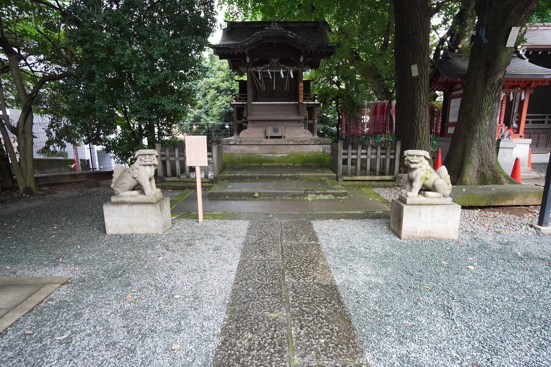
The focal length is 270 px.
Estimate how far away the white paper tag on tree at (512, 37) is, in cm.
532.4
